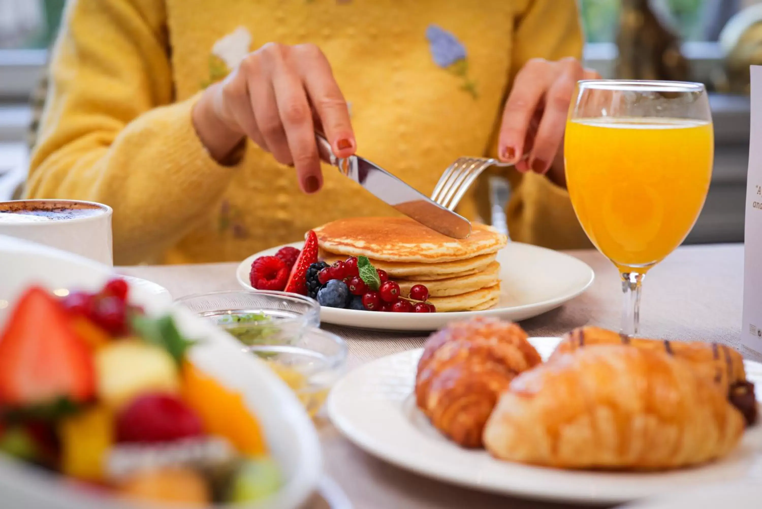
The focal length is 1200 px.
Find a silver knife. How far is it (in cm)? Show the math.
Location: (395, 192)
Opposite edges: (315, 139), (467, 235)
Apparent size = √((467 - 315)² + (235 - 139)²) = 180 px
Actual size ≈ 11.7 cm
Distance from the camera = focal length · actual size / apparent size = 1200 · 11.7 / 180 = 78.0 cm
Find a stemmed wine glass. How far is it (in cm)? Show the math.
Location: (637, 171)
Opposite edges: (630, 334), (641, 82)
Apparent size = √((641 - 630)² + (334 - 82)²) = 252 px
Actual size ≈ 13.6 cm
Distance from the camera = focal length · actual size / apparent size = 1200 · 13.6 / 252 = 64.8 cm
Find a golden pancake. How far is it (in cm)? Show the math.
Location: (405, 240)
Opposite edges: (318, 236), (504, 245)
Apparent size = √((504 - 318)² + (245 - 236)²) = 186 px
Actual size ≈ 11.8 cm
Distance from the camera = focal length · actual size / apparent size = 1200 · 11.8 / 186 = 76.1 cm
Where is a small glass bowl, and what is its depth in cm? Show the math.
Location: (257, 314)
Opposite edges: (176, 301), (319, 320)
Apparent size = √((319 - 176)² + (320 - 301)²) = 144 px
Actual size ≈ 7.4 cm
Distance from the camera = focal length · actual size / apparent size = 1200 · 7.4 / 144 = 61.7 cm
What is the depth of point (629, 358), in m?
0.486
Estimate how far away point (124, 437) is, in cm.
41.1
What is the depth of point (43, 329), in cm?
42.6
